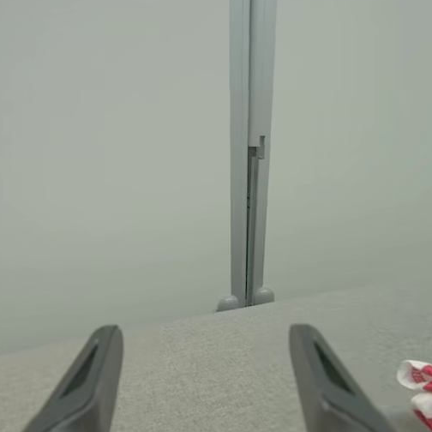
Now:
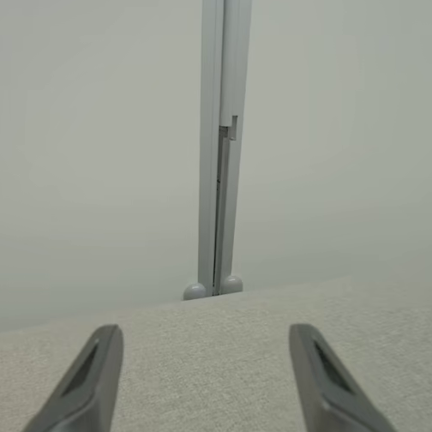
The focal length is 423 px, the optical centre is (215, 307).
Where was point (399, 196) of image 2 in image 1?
[425, 204]
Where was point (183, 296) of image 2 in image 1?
[217, 308]
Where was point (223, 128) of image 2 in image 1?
[251, 148]
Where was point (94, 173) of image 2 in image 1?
[133, 196]
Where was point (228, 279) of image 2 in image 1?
[260, 290]
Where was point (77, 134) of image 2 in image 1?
[117, 160]
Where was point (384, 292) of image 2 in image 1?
[413, 298]
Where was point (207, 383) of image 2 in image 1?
[250, 384]
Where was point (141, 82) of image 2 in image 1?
[174, 110]
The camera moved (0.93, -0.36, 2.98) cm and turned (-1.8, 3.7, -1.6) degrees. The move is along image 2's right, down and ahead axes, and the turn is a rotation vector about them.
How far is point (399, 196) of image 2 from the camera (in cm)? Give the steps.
Match in image 1: (425, 204)
Lens distortion: small
With the camera's turn undone = (425, 204) rotated by (1.8, -3.7, 1.6) degrees = (396, 198)
Disparity in x = 396 - 399 = -3 px, too small to triangulate
Estimated depth ≈ 79.7 cm
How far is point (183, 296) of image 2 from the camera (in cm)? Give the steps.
Match in image 1: (217, 308)
Lens distortion: small
With the camera's turn undone = (217, 308) rotated by (1.8, -3.7, 1.6) degrees = (190, 294)
Disparity in x = 190 - 183 = 7 px, too small to triangulate
Estimated depth ≈ 72.1 cm
